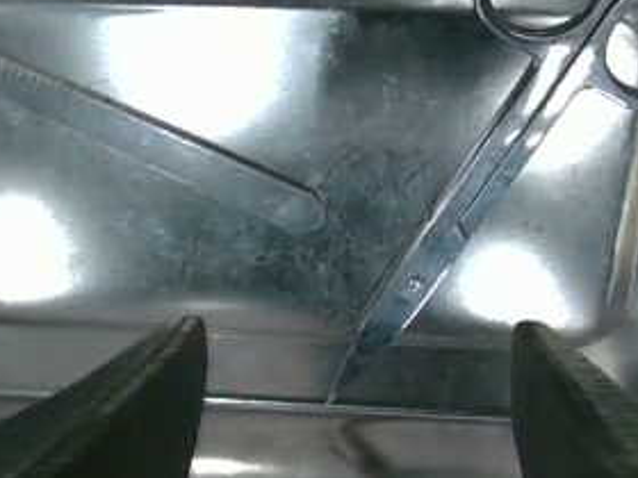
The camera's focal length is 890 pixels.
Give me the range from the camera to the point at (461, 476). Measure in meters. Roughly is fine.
The point at (461, 476) sits about 0.23 meters away.
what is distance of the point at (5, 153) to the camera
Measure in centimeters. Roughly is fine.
The depth is 21 centimeters.
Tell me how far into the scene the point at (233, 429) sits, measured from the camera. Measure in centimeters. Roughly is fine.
25 centimeters.
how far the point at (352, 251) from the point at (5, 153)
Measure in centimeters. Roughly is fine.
Roughly 8 centimeters in a straight line.
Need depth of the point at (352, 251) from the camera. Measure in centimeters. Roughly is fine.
The camera is 21 centimeters from the point at (352, 251).
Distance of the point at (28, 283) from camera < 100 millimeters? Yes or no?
No.
